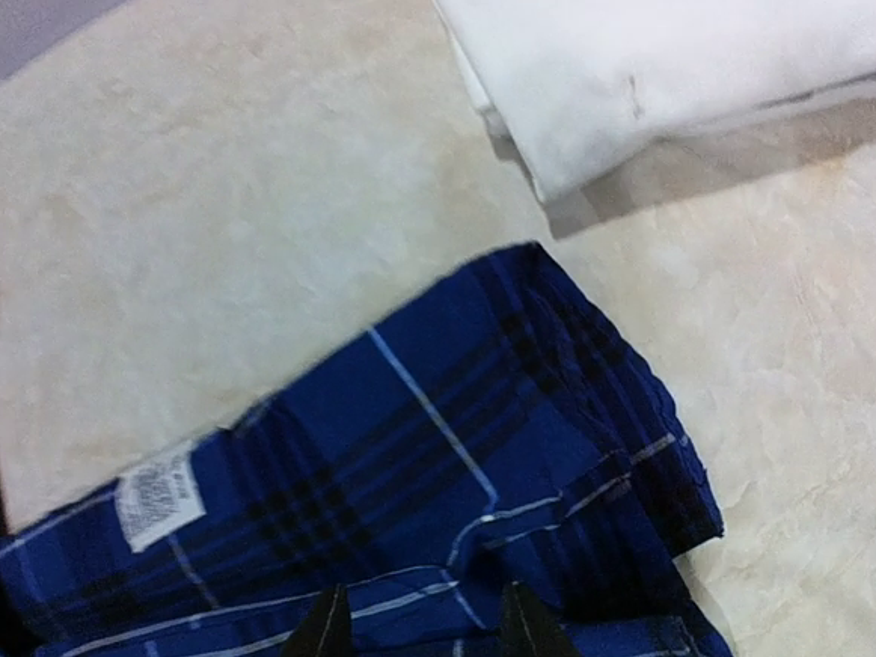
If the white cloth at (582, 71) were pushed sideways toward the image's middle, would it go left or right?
left
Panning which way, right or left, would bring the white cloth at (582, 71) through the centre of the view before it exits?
right
